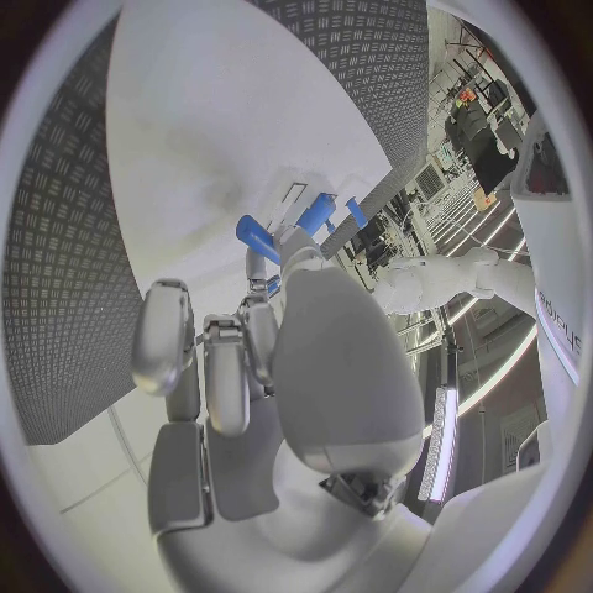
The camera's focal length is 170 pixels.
So how far away from us is pixel [164, 239] in this picture? (in inches) Leave out the unit. 3.5
So how far away from us is pixel [337, 155] in this picture? (in inches) Leave out the unit. 5.2
So how far away from us is pixel [323, 150] in this picture? (in inches) Leave out the unit. 4.6
So how far away from us is pixel [302, 146] in this picture? (in inches) Leave out the unit. 4.0
So how far away from us is pixel [211, 302] in this picture? (in inches) Leave out the unit. 9.1
So how far away from us is pixel [183, 255] in this picture? (in inches) Leave out the unit. 4.5
